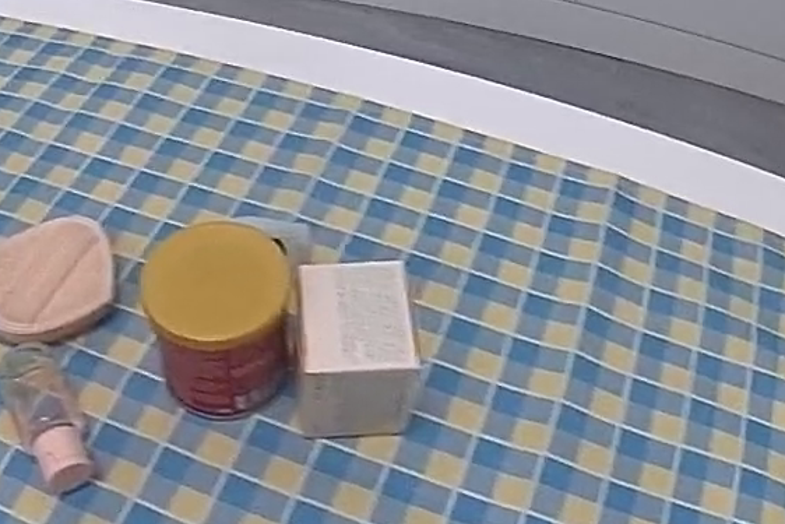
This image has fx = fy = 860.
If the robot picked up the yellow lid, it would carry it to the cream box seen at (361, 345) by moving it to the right in the frame.
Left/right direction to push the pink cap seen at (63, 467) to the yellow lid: right.
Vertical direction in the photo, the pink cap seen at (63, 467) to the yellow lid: up.
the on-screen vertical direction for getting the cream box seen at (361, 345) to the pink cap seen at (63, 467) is down
